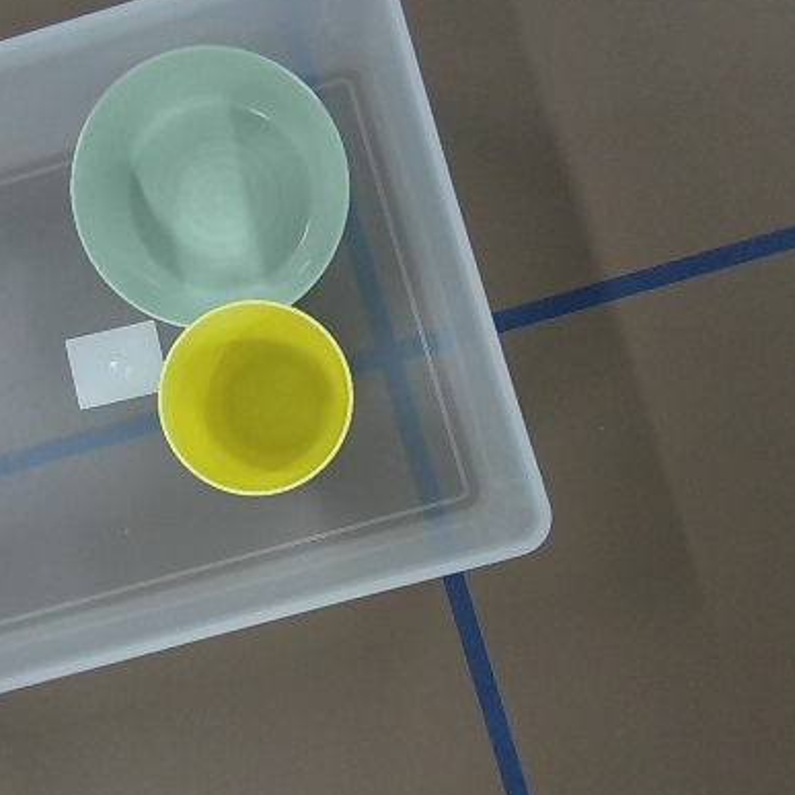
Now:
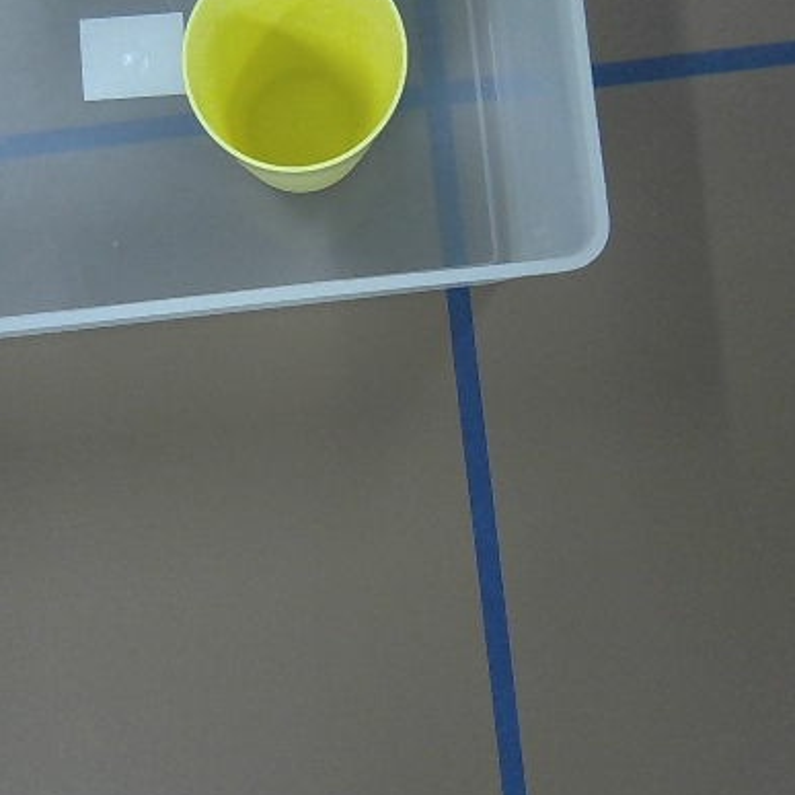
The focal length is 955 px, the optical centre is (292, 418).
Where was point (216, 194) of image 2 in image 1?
hidden
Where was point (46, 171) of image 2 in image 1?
[56, 476]
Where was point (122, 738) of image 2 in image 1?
out of view
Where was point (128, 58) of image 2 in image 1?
[112, 365]
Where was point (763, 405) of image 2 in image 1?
[732, 585]
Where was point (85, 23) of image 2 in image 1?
[69, 342]
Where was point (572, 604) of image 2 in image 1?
[590, 794]
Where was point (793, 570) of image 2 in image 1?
[788, 731]
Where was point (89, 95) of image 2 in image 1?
[83, 404]
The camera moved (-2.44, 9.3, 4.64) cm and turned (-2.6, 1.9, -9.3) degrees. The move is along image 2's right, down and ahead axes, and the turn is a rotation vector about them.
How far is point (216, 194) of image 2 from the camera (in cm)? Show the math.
Same point in image 1: hidden, so can't triangulate
Depth ≈ 40.9 cm
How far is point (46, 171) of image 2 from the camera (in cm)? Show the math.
Same point in image 1: (56, 476)
Lens distortion: small
Without the rotation = (56, 476) rotated by (2.6, -1.9, 9.3) degrees = (20, 391)
Shift in y = 391 - 171 = 220 px
Pixels from centre = 391 - 418 = -27 px
Depth = (focal length * move down - pixels from centre * move ahead) / shift = (955 * 9.3 - (-27) * 4.64) / 220 = (8881.5 - (-125.28)) / 220 = 9006.78 / 220 = 40.9 cm
